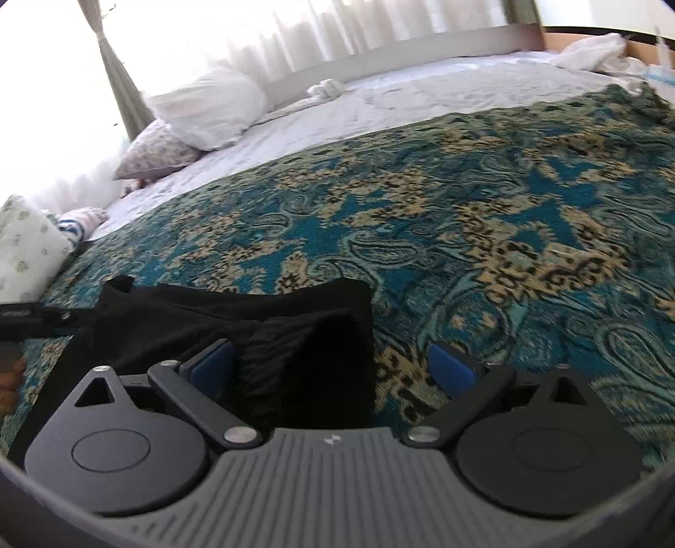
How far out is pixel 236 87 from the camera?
1168 millimetres

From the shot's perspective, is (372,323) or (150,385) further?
(372,323)

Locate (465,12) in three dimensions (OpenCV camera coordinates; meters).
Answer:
(0.629, -1.229, 1.045)

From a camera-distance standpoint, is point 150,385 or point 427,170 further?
point 427,170

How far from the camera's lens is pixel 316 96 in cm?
108.2

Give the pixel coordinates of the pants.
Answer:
(262,320)

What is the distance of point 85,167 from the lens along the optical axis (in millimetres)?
1277

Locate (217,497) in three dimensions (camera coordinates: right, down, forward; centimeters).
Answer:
(-1.9, 3.7, 3.8)

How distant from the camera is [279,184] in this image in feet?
1.423

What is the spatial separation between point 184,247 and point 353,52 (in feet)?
4.549

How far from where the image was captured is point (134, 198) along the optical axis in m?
1.052

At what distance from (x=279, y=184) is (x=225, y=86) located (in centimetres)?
99.0

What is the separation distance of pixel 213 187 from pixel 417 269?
49.4cm

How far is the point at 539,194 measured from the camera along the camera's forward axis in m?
0.215

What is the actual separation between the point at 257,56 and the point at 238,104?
0.483m

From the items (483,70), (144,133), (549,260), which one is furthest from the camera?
(144,133)

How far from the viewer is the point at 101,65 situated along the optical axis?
1220mm

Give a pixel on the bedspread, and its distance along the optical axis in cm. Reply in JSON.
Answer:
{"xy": [506, 232], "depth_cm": 19.8}

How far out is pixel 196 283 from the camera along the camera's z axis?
0.956 feet
